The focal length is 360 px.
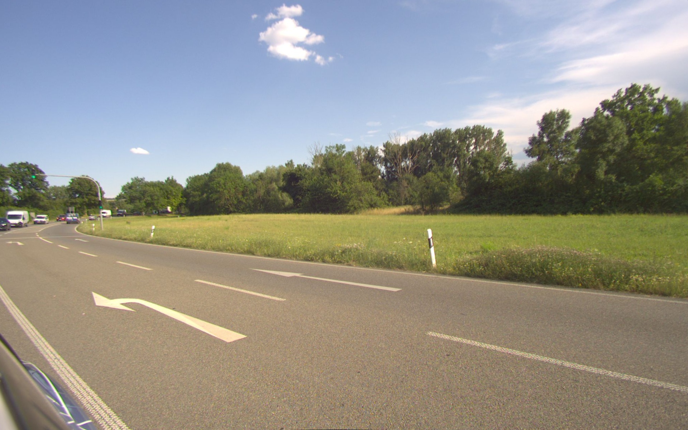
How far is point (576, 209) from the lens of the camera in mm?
34644

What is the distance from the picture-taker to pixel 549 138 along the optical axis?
41.1 m

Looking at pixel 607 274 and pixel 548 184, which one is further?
pixel 548 184

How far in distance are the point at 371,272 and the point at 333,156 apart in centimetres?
5917

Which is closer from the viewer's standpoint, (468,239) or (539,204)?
(468,239)

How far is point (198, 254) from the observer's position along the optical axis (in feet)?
48.6

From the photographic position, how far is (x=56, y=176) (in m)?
33.7

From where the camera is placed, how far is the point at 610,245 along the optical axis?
11.0 m

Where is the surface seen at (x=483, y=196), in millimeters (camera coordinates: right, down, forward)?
(18241, -2159, 44981)

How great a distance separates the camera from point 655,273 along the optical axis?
22.7 feet

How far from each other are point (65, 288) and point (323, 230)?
55.4 feet

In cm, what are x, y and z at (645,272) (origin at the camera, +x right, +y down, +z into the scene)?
(569, 105, 663)

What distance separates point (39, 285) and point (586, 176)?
44.8 m

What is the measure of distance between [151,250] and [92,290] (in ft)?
33.9

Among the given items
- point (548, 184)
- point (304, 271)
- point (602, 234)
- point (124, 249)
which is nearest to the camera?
point (304, 271)

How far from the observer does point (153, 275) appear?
933 cm

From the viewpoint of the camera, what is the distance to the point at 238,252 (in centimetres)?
1469

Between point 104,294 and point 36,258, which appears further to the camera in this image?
point 36,258

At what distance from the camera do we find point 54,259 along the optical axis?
1374 cm

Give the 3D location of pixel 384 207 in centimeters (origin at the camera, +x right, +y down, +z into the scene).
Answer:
(884, -121, 6950)

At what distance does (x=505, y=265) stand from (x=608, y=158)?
34.3 m

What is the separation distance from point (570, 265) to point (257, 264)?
26.6ft

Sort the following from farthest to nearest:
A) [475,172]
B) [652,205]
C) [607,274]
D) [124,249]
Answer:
[475,172], [652,205], [124,249], [607,274]
